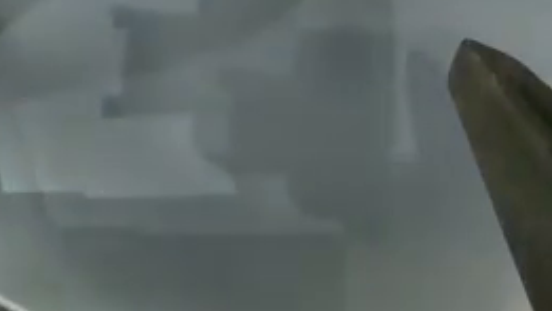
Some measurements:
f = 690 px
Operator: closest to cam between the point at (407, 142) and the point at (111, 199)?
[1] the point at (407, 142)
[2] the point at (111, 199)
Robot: [2]
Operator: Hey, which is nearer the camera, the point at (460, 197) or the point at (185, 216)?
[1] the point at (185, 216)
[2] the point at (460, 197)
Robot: [1]
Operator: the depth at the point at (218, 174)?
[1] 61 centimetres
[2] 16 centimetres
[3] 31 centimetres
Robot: [2]
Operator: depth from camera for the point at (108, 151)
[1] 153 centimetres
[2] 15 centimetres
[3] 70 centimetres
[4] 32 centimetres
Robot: [2]
